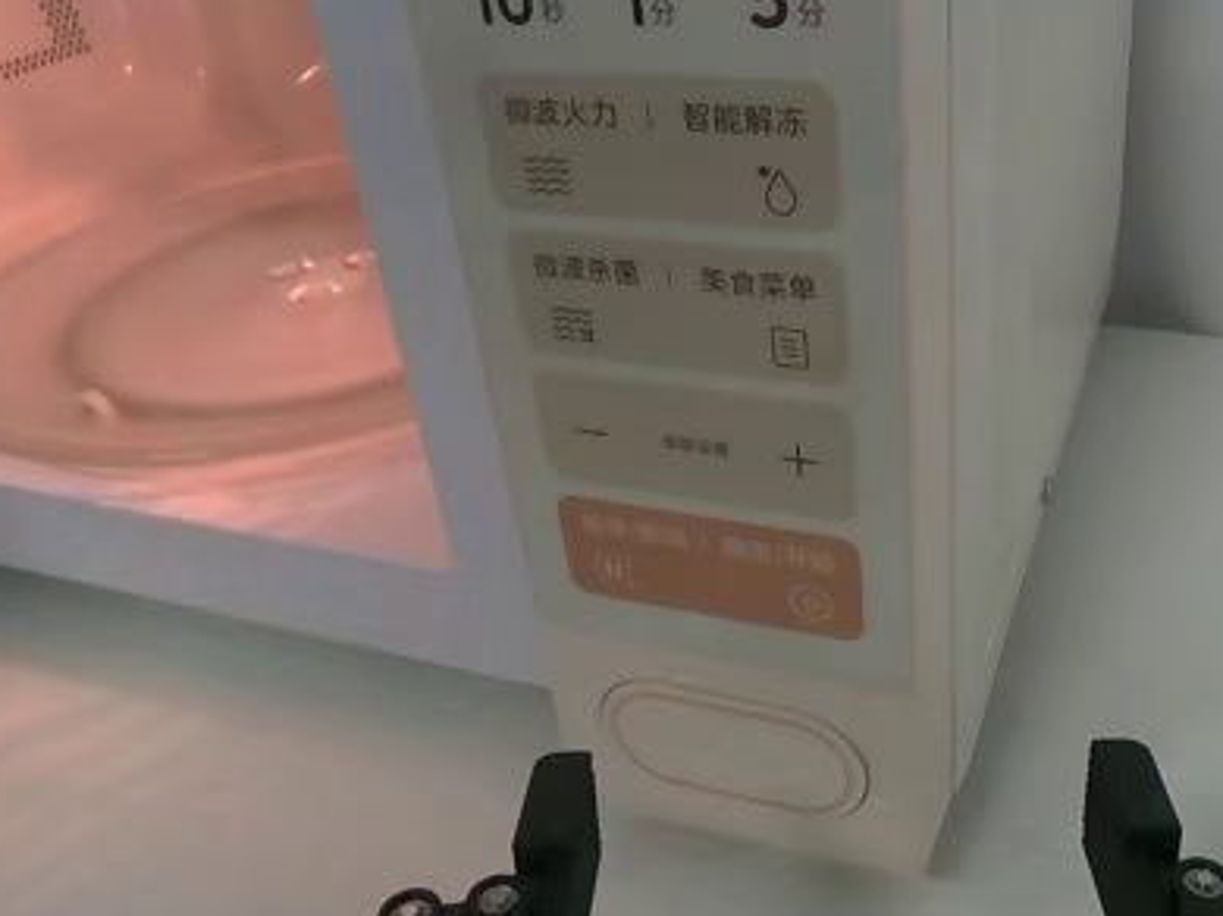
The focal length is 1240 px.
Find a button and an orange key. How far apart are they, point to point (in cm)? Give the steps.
Button: pixel (732, 754), depth ≈ 25.1 cm
Orange key: pixel (713, 566), depth ≈ 22.6 cm
Gap in the image plane ≈ 4.2 cm
Depth gap = 25.1 − 22.6 = 2.5 cm
Total distance = √(gap in the image plane² + depth gap²) = √(4.2² + 2.5²) = 4.9 cm
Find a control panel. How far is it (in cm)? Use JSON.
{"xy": [694, 243], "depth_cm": 19.3}
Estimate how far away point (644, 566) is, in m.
0.232
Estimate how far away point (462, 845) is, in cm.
28.7
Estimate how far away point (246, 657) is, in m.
0.350
